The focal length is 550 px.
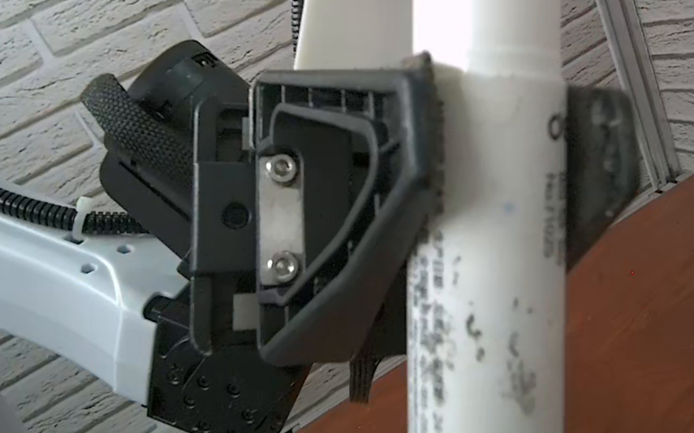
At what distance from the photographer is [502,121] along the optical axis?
7.2 centimetres

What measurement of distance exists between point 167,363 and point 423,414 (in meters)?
0.19

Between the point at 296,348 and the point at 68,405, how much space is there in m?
0.71

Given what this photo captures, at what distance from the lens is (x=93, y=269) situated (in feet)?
0.87

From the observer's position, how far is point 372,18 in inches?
6.31

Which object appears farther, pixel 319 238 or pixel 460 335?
pixel 319 238

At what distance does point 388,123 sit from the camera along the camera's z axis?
0.261ft

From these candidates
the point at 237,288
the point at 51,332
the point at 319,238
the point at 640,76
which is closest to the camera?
the point at 319,238

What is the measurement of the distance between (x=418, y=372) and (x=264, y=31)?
24.58 inches

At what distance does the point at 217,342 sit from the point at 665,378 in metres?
0.46

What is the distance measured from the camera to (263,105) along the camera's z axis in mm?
135

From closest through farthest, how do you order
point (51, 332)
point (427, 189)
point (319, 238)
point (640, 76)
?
point (427, 189) < point (319, 238) < point (51, 332) < point (640, 76)

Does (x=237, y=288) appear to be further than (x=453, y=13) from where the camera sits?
Yes

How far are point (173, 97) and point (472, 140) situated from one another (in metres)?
0.17

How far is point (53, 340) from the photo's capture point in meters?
0.27

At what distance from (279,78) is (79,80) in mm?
594

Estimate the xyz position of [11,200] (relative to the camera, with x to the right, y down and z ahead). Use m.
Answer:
(-0.155, -0.008, 0.282)

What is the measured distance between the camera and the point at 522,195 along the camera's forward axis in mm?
74

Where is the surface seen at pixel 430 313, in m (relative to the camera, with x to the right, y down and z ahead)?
(0.013, 0.013, 0.081)

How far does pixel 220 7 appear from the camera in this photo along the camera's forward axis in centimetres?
64.3

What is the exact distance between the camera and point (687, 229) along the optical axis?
0.62 meters

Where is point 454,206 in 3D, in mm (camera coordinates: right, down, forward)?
(16, -1, 76)

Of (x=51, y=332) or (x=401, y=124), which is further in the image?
(x=51, y=332)
